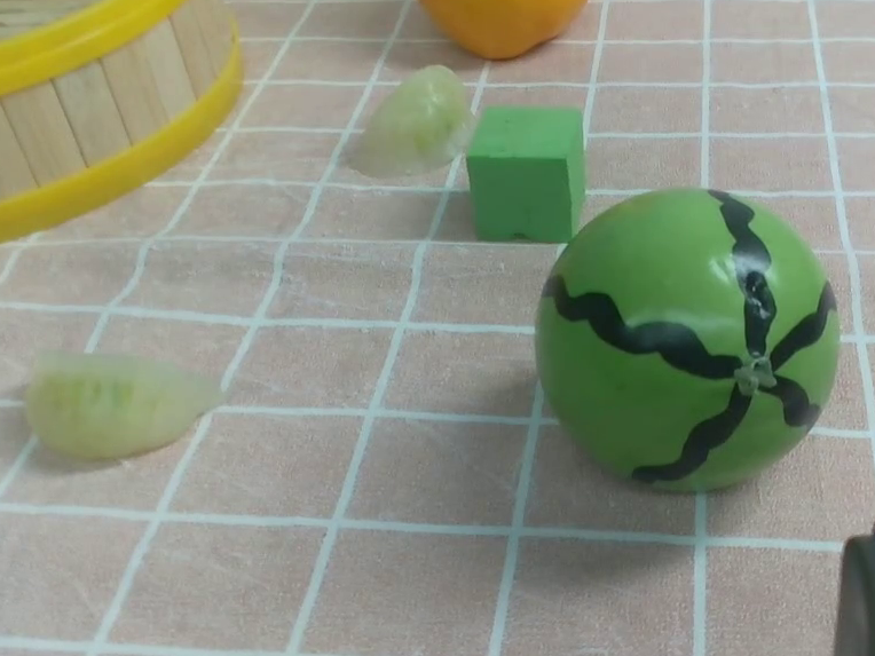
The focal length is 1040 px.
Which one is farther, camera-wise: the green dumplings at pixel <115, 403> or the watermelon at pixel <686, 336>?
green dumplings
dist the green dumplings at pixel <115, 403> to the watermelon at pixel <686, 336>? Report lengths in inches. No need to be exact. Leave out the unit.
7
